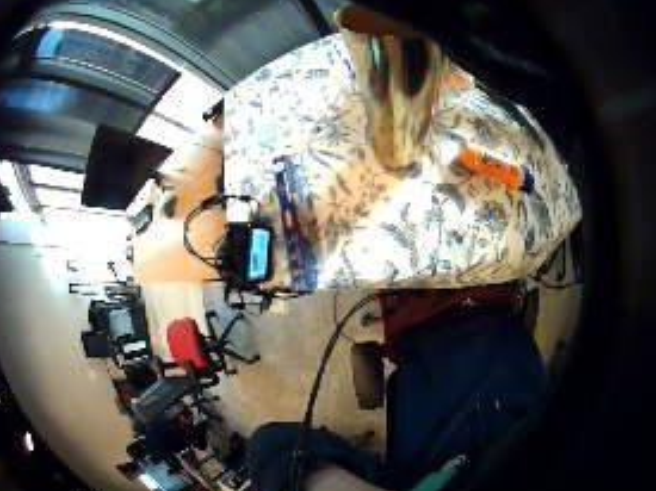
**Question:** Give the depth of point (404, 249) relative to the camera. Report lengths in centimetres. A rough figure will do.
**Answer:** Depth: 38 centimetres.

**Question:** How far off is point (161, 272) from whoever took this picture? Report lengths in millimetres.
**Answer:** I'd estimate 756 millimetres.

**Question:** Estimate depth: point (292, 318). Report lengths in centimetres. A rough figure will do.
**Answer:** Looks like 139 centimetres.

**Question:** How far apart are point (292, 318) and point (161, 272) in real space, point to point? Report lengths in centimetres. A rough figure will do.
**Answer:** Somewhere around 100 centimetres.

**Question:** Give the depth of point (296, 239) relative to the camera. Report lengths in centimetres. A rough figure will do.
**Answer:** Point (296, 239) sits about 36 centimetres away.

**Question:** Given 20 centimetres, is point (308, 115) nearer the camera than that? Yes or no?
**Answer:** no

